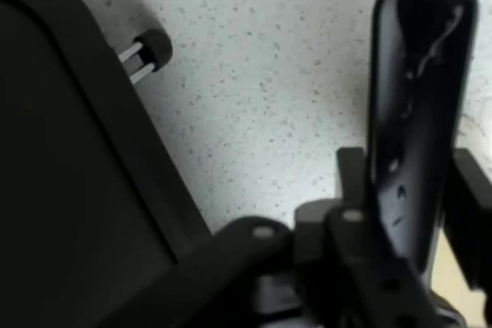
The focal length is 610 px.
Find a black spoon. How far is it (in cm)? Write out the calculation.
Position in the image: (420, 65)
Endpoints: (369, 113), (456, 127)
Apparent span = √((456 - 369)² + (127 - 113)²) = 88 px
Physical span ≈ 1.9 cm
Depth = focal length × physical span / apparent span = 610 × 1.9 / 88 = 13.2 cm
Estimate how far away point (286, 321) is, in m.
0.121
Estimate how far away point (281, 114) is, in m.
0.328
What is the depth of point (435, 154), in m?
0.138
